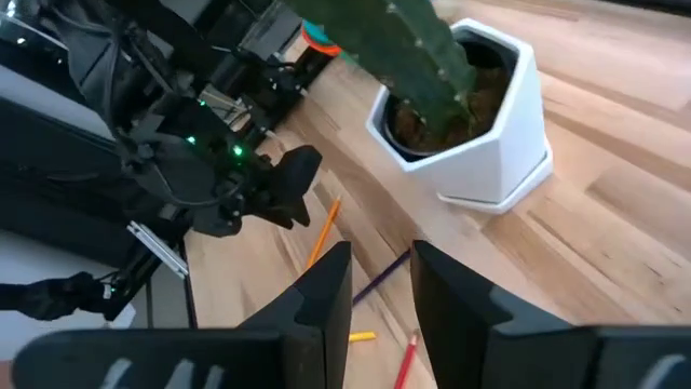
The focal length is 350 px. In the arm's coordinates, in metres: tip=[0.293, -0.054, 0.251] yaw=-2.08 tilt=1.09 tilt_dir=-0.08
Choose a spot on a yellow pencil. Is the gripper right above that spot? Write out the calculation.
Yellow pencil: pixel (358, 336)
Where the gripper would land: (563, 356)
Offset right in the picture: about -0.200 m
Offset up in the picture: about 0.038 m
Picture right, in the arm's axes = (cos(yaw), sin(yaw)) = (cos(-2.08), sin(-2.08)) = (-0.487, -0.873)
Picture up, in the arm's axes = (-sin(yaw), cos(yaw)) = (0.873, -0.487)
Move = offset right * picture right + offset up * picture up = -0.200 * (-0.487, -0.873) + 0.038 * (0.873, -0.487) = (0.131, 0.156) m
New position = tip + move = (0.293, -0.054) + (0.131, 0.156) = (0.424, 0.102) m
Distance to move = sqrt(0.131^2 + 0.156^2) = 0.204 m
Lined up (within 0.02 m)? 0.204 >= 0.02, so no
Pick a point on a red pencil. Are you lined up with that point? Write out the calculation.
Red pencil: pixel (411, 347)
Where the gripper would land: (563, 356)
Offset right in the picture: about -0.134 m
Offset up in the picture: about 0.020 m
Picture right, in the arm's axes = (cos(yaw), sin(yaw)) = (cos(-2.08), sin(-2.08)) = (-0.487, -0.873)
Picture up, in the arm's axes = (-sin(yaw), cos(yaw)) = (0.873, -0.487)
Move = offset right * picture right + offset up * picture up = -0.134 * (-0.487, -0.873) + 0.020 * (0.873, -0.487) = (0.083, 0.107) m
New position = tip + move = (0.293, -0.054) + (0.083, 0.107) = (0.376, 0.053) m
Distance to move = sqrt(0.083^2 + 0.107^2) = 0.135 m
Lined up (within 0.02 m)? 0.135 >= 0.02, so no
